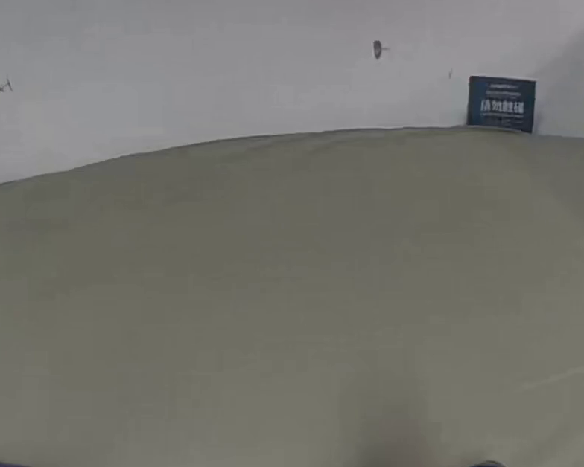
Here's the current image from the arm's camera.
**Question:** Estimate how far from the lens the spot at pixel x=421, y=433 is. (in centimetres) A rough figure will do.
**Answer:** 27 centimetres

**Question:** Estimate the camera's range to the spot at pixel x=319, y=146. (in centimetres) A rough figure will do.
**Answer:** 86 centimetres

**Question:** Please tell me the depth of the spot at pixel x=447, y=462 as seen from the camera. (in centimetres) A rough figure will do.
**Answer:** 25 centimetres

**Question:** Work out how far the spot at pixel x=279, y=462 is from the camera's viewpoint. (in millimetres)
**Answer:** 268 millimetres

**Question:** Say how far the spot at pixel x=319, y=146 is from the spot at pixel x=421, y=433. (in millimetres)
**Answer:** 675 millimetres

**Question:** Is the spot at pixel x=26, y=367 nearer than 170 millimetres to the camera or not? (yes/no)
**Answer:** No

